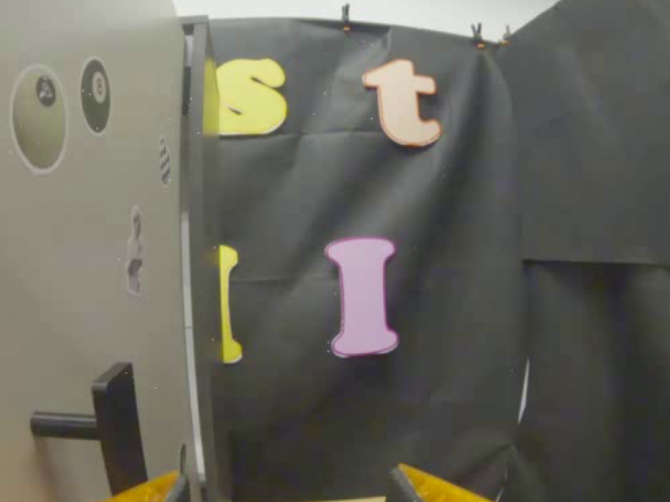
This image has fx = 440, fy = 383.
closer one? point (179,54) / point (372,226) Looks like point (179,54).
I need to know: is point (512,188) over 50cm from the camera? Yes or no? yes
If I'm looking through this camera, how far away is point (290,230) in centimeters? The depth is 102.0cm.
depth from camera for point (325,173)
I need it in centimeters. 103.7cm or so.
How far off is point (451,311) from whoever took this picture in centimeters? Roughly 105.8cm from the viewpoint.
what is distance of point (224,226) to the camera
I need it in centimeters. Point (224,226) sits about 100.3cm away.
